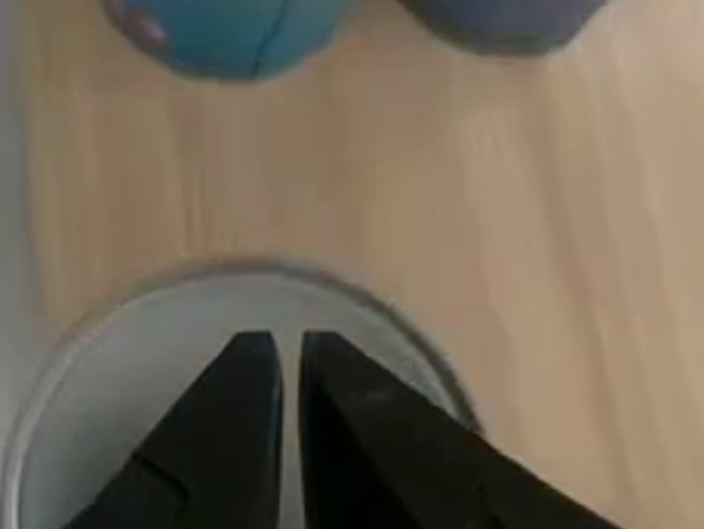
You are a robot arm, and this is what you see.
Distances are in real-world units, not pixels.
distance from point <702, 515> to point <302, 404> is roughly 189 millimeters
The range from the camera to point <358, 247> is 250 millimeters.
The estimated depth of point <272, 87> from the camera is 254 millimeters.
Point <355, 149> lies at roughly 257 millimeters from the camera.
